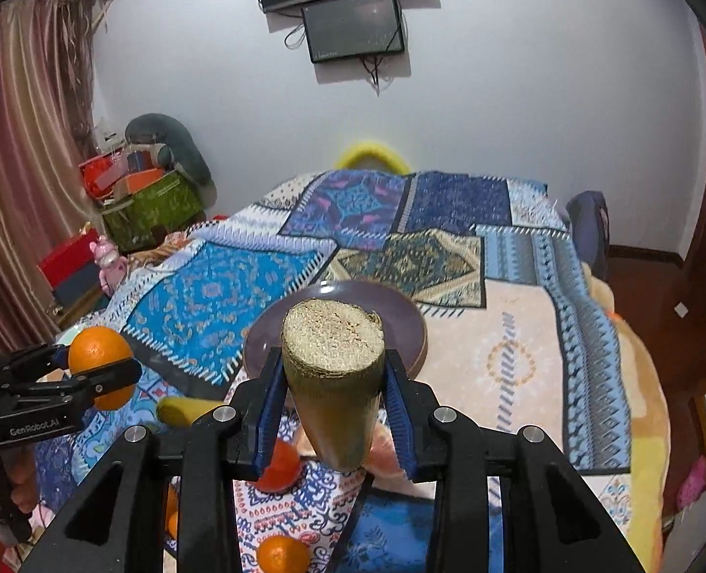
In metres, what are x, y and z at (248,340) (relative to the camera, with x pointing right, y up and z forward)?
(-0.116, -0.061, 0.319)

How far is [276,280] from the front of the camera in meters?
0.43

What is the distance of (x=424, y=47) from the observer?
0.92 metres

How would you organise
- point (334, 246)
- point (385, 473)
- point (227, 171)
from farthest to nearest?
point (227, 171)
point (334, 246)
point (385, 473)

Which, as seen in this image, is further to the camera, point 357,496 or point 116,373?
point 357,496

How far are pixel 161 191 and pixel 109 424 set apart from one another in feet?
4.52

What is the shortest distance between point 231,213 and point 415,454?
177.5cm

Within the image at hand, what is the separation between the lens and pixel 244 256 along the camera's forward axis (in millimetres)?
493

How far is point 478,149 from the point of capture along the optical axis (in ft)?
3.80

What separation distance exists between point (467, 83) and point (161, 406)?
139.4cm

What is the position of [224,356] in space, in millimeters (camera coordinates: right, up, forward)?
(-143, -79, 312)

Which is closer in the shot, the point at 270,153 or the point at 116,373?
the point at 116,373

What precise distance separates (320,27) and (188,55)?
753 millimetres

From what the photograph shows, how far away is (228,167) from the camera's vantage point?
1440 millimetres

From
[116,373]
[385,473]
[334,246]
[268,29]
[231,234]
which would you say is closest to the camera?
[116,373]

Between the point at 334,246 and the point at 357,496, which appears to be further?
the point at 334,246

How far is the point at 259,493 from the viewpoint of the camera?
0.20 meters

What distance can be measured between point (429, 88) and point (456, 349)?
118.3 cm

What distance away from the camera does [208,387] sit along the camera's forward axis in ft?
0.94

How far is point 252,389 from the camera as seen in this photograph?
3.49 inches

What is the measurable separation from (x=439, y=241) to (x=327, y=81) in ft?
3.50

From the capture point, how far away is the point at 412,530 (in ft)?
0.54

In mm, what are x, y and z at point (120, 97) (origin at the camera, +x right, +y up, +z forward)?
(-1435, 1206, 1188)
